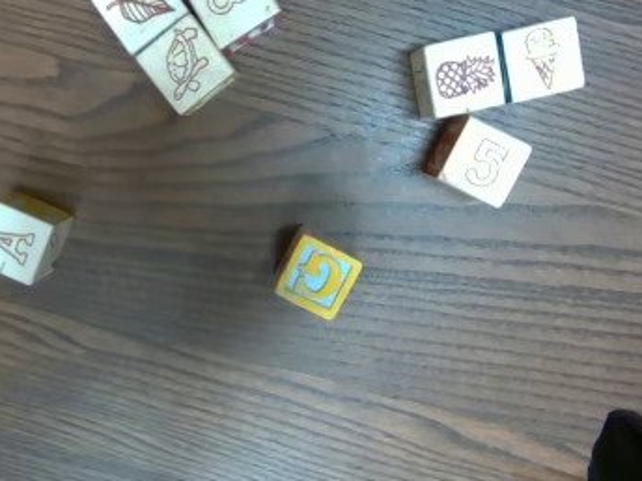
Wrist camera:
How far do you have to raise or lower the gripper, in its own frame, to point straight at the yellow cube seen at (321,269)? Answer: You'd move 5.9 cm down.
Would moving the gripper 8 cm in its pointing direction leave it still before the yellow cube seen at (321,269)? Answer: Yep.
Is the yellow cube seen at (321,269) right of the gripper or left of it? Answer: Confirmed: right.
